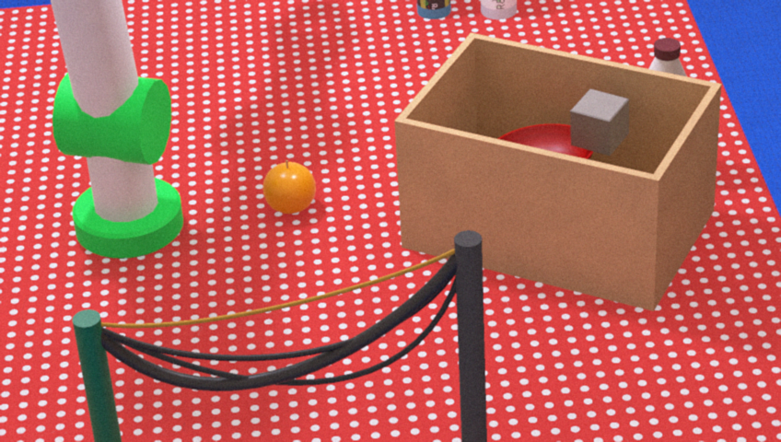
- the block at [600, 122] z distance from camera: 7.1ft
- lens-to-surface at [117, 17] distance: 6.8ft
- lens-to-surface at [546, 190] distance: 6.9ft
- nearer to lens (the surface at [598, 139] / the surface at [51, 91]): the surface at [598, 139]
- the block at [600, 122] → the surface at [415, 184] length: 0.7ft
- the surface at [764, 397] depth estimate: 6.6ft
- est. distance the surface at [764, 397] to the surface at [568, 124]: 1.4ft
